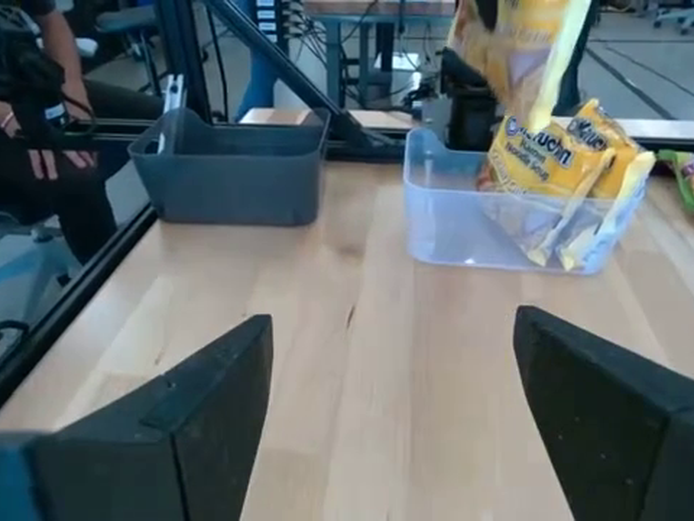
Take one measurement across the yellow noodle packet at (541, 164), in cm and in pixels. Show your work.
Physical size ≈ 9.0 cm
Edges: (503, 226), (563, 129)
Apparent size = sqrt((563 - 503)^2 + (226 - 129)^2) = 114 px
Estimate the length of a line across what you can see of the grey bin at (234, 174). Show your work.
Physical size ≈ 18.4 cm
Edges: (134, 166), (321, 168)
Apparent size = sqrt((321 - 134)^2 + (168 - 166)^2) = 187 px
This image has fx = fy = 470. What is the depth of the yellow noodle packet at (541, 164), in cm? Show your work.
Depth = focal length * physical size / apparent size = 470 * 9.0 / 114 = 37.1 cm
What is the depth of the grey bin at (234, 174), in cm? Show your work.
Depth = focal length * physical size / apparent size = 470 * 18.4 / 187 = 46.2 cm
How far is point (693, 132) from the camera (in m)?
0.653
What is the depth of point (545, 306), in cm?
38.8
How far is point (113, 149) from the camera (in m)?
0.658
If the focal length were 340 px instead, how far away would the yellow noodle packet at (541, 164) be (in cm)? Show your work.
Depth = focal length * physical size / apparent size = 340 * 9.0 / 114 = 26.8 cm
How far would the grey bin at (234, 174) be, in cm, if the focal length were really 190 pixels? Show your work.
Depth = focal length * physical size / apparent size = 190 * 18.4 / 187 = 18.7 cm
